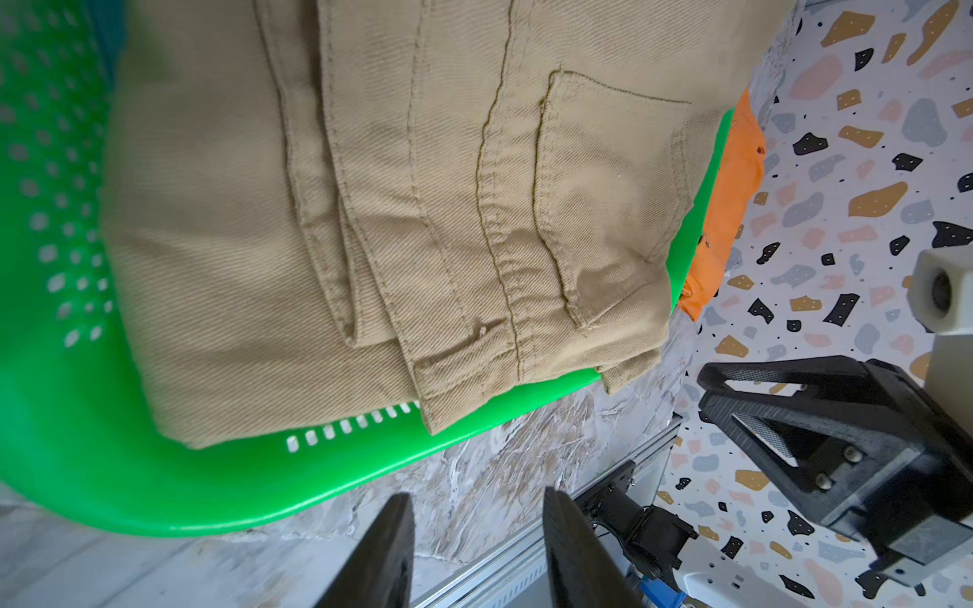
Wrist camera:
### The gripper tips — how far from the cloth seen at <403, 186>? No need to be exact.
11 centimeters

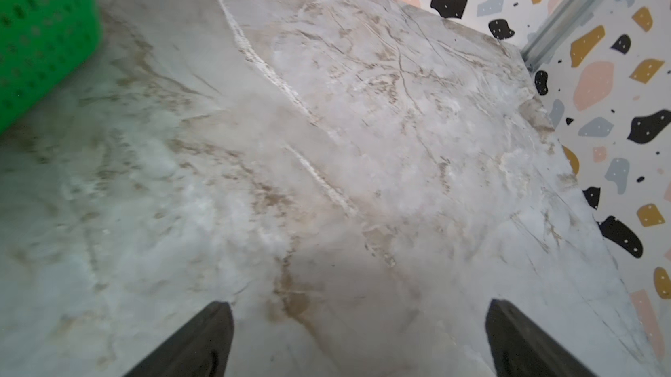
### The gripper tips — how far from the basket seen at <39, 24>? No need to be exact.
21 centimeters

